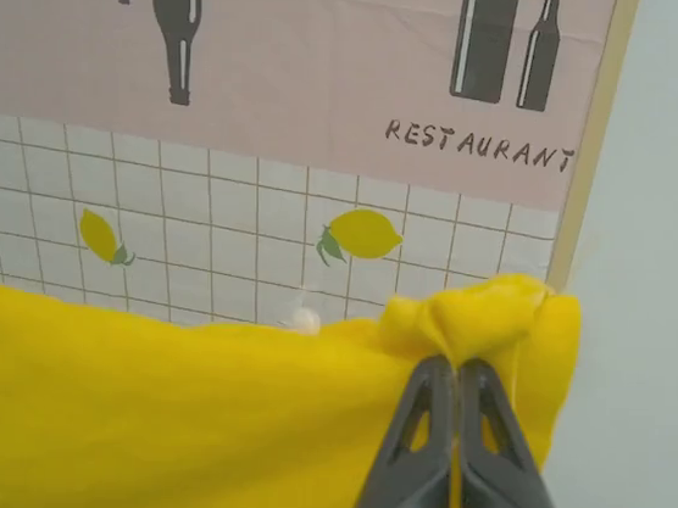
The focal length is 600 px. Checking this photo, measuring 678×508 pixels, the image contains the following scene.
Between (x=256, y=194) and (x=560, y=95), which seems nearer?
(x=560, y=95)

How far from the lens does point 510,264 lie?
22.16 inches

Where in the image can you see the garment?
(79, 455)

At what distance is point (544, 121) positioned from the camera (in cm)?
52.0

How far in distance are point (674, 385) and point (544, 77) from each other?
44.8 centimetres

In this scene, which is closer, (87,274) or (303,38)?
(303,38)

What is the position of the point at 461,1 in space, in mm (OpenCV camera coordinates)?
(102, -206, 507)

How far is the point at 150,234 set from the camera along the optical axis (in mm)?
642

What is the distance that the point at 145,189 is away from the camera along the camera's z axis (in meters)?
0.626

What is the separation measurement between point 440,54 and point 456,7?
1.49 inches

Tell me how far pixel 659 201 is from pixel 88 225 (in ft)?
1.990

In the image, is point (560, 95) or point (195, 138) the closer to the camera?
point (560, 95)

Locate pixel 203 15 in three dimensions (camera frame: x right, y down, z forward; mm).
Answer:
(-113, -202, 559)

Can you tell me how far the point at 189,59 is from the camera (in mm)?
575

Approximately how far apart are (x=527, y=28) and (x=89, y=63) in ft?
1.274

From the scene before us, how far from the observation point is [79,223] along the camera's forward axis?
655mm

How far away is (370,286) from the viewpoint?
1.998 feet

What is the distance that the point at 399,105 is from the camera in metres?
0.545
